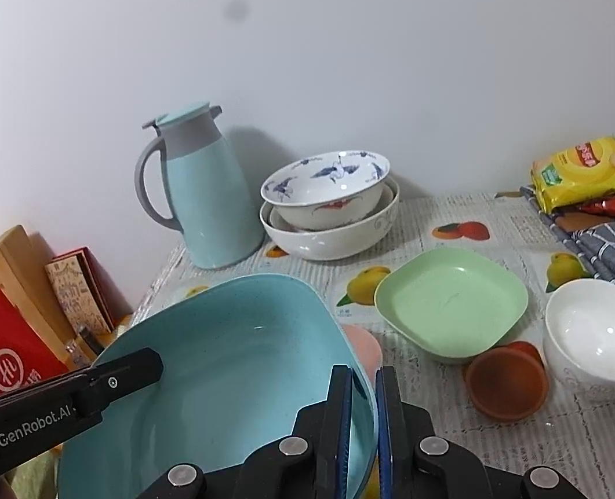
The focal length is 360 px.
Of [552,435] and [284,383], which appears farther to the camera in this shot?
[552,435]

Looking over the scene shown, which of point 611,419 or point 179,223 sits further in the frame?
point 179,223

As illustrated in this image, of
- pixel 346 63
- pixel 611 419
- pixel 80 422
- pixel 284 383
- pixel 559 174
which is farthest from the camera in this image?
pixel 346 63

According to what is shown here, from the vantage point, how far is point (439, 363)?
30.0cm

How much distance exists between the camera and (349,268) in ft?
1.50

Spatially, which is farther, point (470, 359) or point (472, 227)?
point (472, 227)

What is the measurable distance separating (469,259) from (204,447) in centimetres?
33.9

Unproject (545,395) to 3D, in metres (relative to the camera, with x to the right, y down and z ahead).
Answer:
(0.184, 0.113, 0.216)

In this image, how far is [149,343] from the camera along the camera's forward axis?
0.577ft

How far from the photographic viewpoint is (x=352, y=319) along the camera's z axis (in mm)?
377

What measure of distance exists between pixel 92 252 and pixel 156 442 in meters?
0.73

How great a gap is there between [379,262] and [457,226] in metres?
0.14

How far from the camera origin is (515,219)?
18.43 inches

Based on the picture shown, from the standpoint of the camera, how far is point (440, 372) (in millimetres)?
293

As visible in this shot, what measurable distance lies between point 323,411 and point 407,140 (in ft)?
1.73

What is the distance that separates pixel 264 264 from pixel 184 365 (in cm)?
33.7

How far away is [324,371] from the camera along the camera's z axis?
0.508 ft

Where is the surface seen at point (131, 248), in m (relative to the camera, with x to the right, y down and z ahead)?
(-0.385, -0.010, 0.715)

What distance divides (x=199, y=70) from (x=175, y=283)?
0.34 m

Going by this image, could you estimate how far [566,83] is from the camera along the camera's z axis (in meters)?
0.44

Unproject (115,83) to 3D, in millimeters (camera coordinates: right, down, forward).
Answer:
(-354, -303, 527)

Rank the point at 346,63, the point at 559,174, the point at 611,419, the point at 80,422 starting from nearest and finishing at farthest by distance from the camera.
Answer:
the point at 80,422, the point at 611,419, the point at 559,174, the point at 346,63

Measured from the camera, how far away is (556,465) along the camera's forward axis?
188 mm
